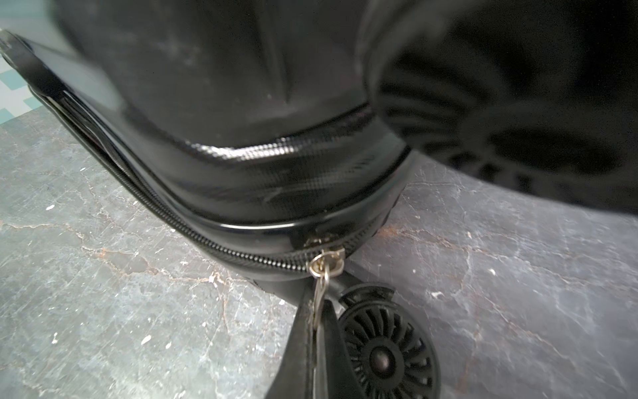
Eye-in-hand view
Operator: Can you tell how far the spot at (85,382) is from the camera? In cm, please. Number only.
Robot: 15.3
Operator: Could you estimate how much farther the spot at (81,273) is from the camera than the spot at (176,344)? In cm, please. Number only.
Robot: 4.5
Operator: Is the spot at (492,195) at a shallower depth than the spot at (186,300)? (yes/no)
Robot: No
